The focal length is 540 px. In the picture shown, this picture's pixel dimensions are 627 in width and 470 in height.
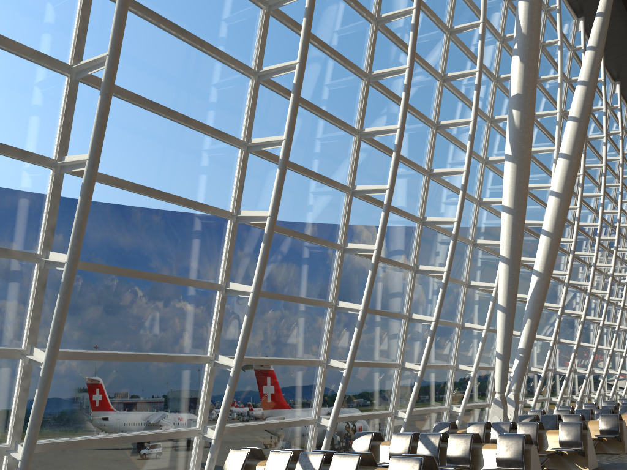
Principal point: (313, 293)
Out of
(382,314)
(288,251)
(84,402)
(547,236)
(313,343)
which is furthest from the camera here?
(547,236)

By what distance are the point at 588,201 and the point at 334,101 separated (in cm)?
1605

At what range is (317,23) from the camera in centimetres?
935

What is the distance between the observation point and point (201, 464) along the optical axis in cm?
838

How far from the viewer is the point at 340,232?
34.0 feet

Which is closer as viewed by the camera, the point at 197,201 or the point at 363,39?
the point at 197,201

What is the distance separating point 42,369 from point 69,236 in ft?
5.46

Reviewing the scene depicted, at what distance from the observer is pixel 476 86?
11832mm

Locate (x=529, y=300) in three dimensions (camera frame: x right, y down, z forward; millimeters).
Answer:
(5606, 187, 14022)

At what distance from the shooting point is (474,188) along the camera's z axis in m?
14.3

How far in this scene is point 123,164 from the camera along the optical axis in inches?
274

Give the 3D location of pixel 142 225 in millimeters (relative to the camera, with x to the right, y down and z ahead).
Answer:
(-2291, -915, 7252)

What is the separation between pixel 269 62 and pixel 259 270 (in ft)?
11.4

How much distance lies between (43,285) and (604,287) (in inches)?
984

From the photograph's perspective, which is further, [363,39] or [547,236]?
[547,236]

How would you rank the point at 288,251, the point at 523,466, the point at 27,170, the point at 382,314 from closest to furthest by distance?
the point at 27,170
the point at 523,466
the point at 288,251
the point at 382,314

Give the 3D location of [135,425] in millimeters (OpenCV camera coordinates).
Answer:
(-2458, 1817, 7460)

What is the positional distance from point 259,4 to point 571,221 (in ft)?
52.6

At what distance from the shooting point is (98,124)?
18.7ft

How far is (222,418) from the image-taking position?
7922 mm

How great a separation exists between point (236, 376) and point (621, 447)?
31.0 feet

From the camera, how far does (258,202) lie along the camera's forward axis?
28.7 ft

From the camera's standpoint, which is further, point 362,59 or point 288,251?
point 362,59
